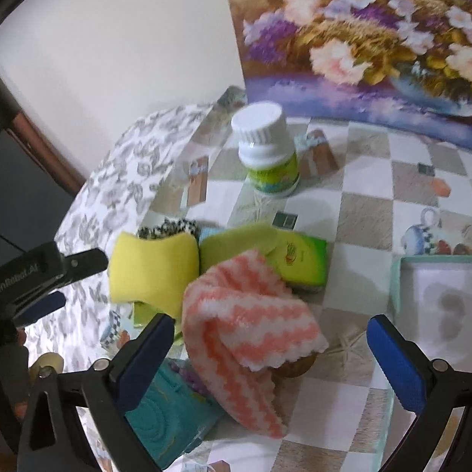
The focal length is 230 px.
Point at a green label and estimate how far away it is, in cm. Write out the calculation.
Position in the image: (277, 179)
Opposite edges: (252, 184), (297, 168)
Apparent size = √((297 − 252)² + (184 − 168)²) = 48 px
Physical size ≈ 5.4 cm
Depth = focal length × physical size ÷ apparent size = 230 × 5.4 ÷ 48 = 25.9 cm
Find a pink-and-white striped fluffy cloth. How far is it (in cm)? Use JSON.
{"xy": [244, 322], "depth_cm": 11.6}
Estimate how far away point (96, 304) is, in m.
0.26
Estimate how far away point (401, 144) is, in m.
0.28
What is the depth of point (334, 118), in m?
0.32
